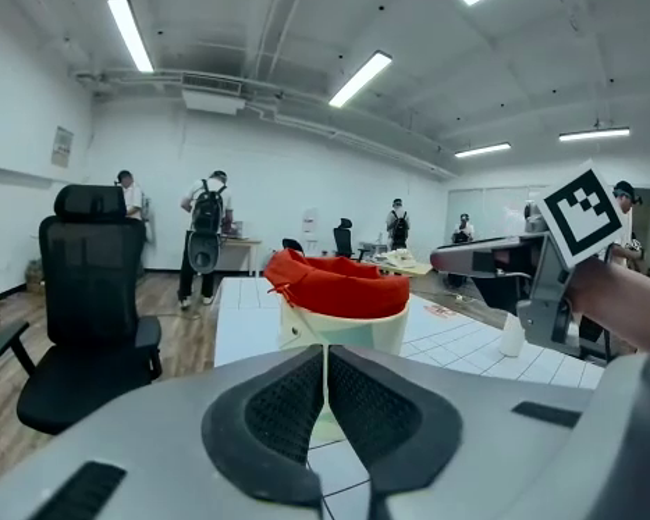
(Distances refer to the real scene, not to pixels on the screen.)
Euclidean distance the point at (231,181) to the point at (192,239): 1.78 m
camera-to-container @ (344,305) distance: 0.22 m
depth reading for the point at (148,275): 2.87 m
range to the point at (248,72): 2.49 m
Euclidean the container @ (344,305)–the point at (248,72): 3.95 m
